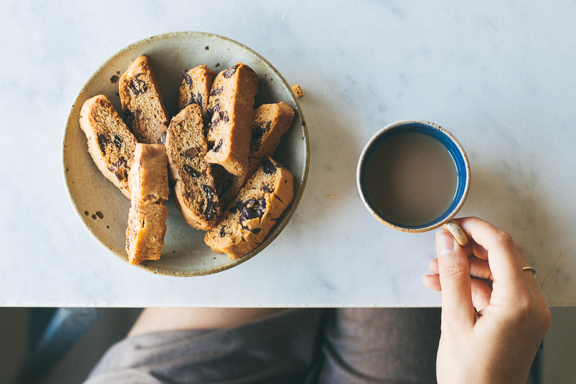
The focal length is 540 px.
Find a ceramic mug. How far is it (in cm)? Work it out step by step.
Position in the image: (460, 174)
Edges: (383, 127), (466, 243)
Apparent size = √((466 − 383)² + (243 − 127)²) = 143 px
Real size ≈ 10.4 cm
Depth = focal length × real size / apparent size = 540 × 10.4 / 143 = 39.3 cm
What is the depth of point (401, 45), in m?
0.454
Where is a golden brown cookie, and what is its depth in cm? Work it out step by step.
Position in the image: (192, 170)
Edges: (182, 110), (201, 228)
Apparent size = √((201 − 182)² + (228 − 110)²) = 120 px
Real size ≈ 8.9 cm
Depth = focal length × real size / apparent size = 540 × 8.9 / 120 = 40.0 cm
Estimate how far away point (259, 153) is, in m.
0.407
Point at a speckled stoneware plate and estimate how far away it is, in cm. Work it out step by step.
Position in the image: (168, 73)
Edges: (111, 249), (239, 43)
Apparent size = √((239 − 111)² + (249 − 43)²) = 243 px
Real size ≈ 18.7 cm
Depth = focal length × real size / apparent size = 540 × 18.7 / 243 = 41.6 cm
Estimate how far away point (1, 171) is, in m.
0.463
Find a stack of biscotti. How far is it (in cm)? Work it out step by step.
Position in the image: (192, 156)
Edges: (85, 102), (287, 204)
Apparent size = √((287 − 85)² + (204 − 102)²) = 226 px
Real size ≈ 16.9 cm
Depth = focal length × real size / apparent size = 540 × 16.9 / 226 = 40.4 cm
